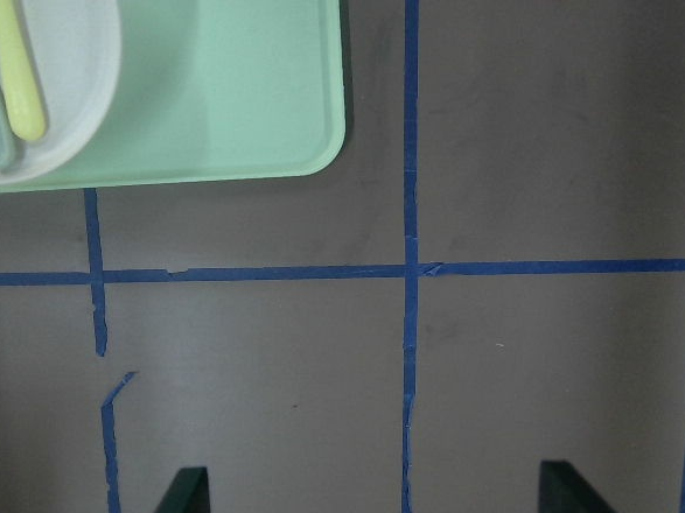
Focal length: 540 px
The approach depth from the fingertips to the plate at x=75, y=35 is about 10 inches.
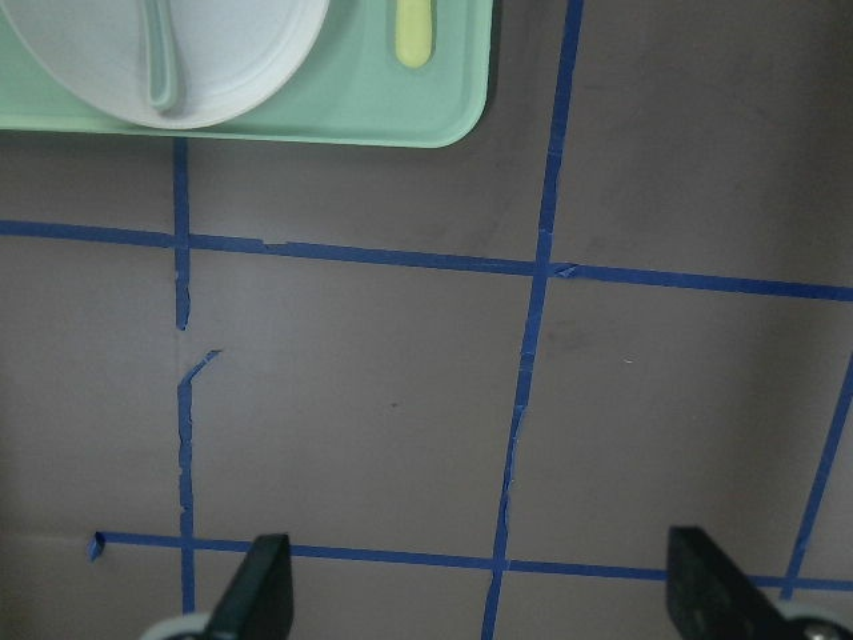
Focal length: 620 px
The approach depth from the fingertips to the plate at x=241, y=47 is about 10 inches.
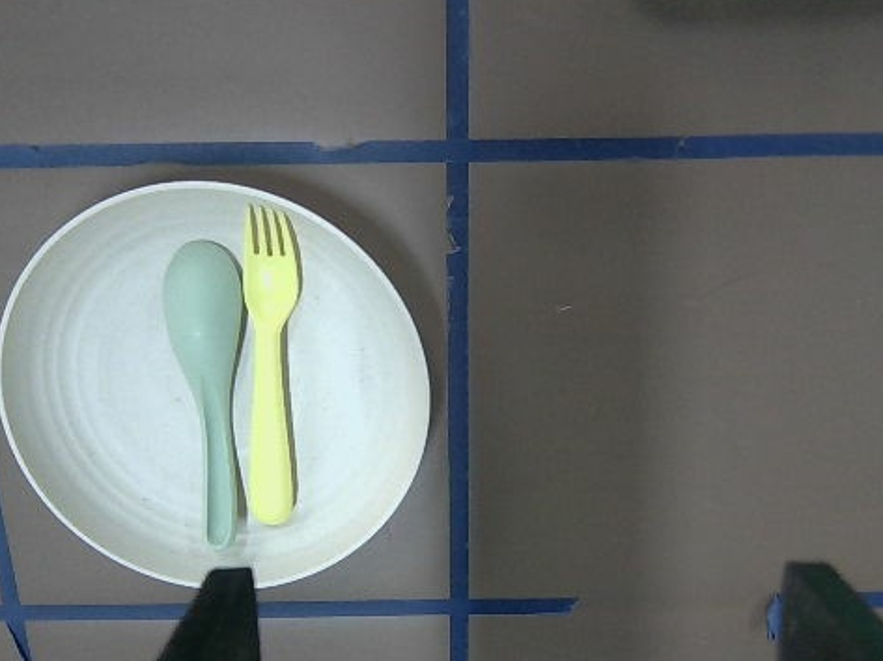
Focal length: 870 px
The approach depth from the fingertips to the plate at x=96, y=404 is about 10 inches.
